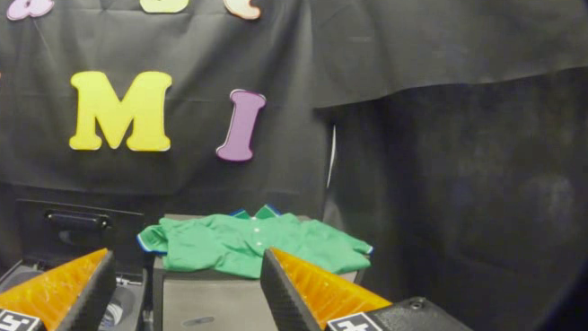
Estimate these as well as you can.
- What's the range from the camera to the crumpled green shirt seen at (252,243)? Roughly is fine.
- 20 inches.
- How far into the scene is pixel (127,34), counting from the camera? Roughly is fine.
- 32 inches.
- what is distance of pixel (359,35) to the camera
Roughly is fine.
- 35 inches.
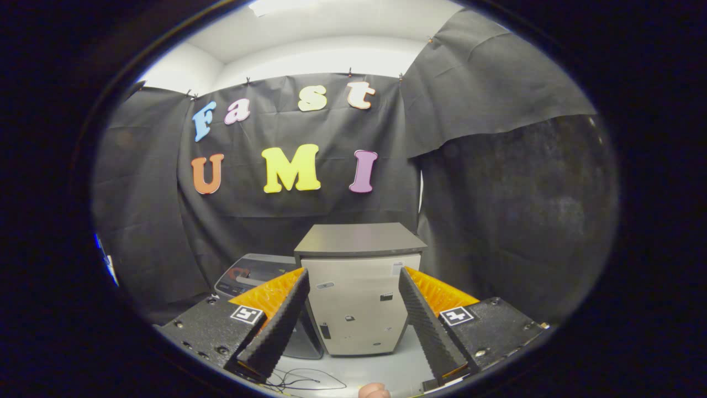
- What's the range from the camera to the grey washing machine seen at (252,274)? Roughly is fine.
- 25 inches.
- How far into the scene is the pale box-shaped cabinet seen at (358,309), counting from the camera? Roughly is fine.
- 21 inches.
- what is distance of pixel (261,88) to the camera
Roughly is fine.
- 36 inches.
